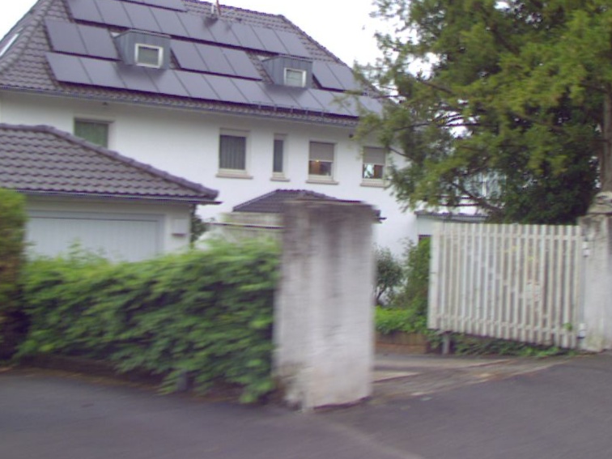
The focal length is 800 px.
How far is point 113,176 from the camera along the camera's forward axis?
14553mm

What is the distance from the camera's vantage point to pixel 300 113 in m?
25.5

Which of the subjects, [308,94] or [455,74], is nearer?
[455,74]

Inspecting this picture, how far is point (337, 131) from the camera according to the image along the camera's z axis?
2728 cm

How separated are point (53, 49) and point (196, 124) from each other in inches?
182

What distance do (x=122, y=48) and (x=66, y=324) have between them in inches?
662

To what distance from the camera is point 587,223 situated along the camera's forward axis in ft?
29.4

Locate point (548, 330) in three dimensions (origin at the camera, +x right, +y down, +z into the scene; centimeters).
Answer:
(267, 108, 918)

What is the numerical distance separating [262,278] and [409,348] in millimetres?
6624

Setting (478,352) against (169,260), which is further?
(478,352)

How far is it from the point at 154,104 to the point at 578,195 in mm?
13175

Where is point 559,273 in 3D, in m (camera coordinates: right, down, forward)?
(2.77, 0.46, 9.08)

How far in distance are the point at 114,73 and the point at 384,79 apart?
1202cm

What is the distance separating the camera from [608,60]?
10052 millimetres

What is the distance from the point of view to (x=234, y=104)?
79.8ft

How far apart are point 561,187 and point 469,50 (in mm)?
2747

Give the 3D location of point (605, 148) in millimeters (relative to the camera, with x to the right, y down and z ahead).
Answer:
(4239, -1111, 11824)

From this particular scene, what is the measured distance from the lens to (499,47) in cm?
1247

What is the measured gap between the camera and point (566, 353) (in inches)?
348

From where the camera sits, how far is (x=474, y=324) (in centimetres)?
982

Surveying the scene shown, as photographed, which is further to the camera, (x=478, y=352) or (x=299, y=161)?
(x=299, y=161)

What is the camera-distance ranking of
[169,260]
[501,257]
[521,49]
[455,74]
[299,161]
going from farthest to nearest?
[299,161] → [455,74] → [521,49] → [501,257] → [169,260]

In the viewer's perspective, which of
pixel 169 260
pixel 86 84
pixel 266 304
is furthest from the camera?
pixel 86 84
